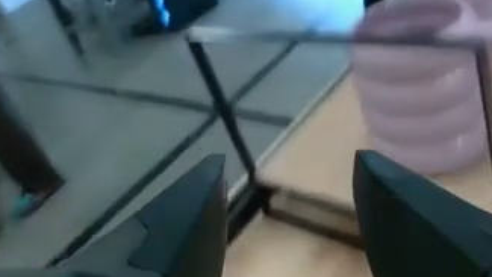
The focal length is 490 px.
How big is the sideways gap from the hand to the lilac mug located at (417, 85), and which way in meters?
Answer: 0.098 metres right
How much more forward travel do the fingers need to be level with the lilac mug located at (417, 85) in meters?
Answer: 0.192 metres
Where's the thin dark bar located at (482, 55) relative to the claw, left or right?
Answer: Right
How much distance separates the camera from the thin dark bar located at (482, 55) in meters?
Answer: 0.219 metres
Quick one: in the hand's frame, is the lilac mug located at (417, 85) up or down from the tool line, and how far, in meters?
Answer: 0.047 metres down
